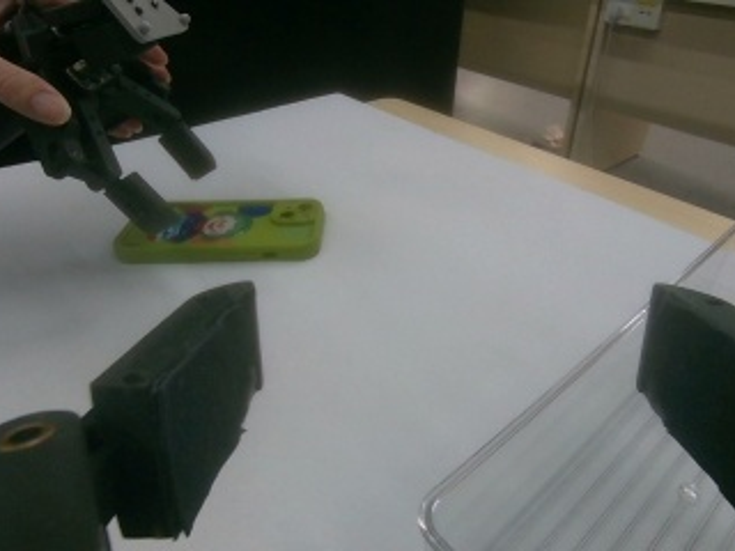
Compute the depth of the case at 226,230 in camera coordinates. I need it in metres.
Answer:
~0.390 m
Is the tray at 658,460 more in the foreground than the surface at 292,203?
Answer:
Yes
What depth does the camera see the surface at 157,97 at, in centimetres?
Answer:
~35.4 cm
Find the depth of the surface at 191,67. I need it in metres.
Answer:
~1.061 m
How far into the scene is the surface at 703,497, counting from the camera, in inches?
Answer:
~8.3 in
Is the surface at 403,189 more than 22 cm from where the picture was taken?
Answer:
Yes
